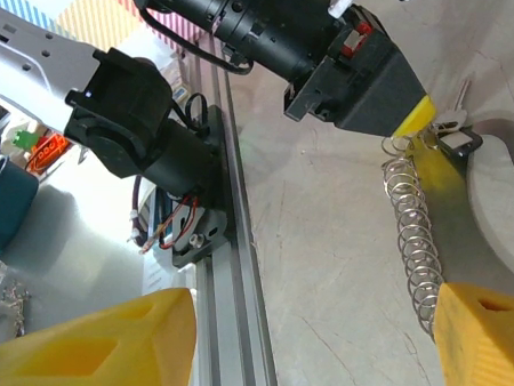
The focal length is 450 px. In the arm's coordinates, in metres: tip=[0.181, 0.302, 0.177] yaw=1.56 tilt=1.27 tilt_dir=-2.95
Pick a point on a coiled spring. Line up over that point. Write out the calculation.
Coiled spring: pixel (415, 222)
Spot straight below the gripper: below the picture
Offset right in the picture ≈ -0.029 m
Offset up in the picture ≈ 0.122 m
Picture right, in the arm's axes = (cos(yaw), sin(yaw)) = (cos(1.56), sin(1.56)) = (0.011, 1.000)
Picture up, in the arm's axes = (-sin(yaw), cos(yaw)) = (-1.000, 0.011)
Move = offset right × picture right + offset up × picture up = -0.029 × (0.011, 1.000) + 0.122 × (-1.000, 0.011) = (-0.122, -0.028) m
New position = tip + move = (0.181, 0.302) + (-0.122, -0.028) = (0.059, 0.274) m
Distance to move = √((-0.122)² + (-0.028)²) = 0.125 m
Lined up already (within 0.02 m)? 0.125 ≥ 0.02, so no
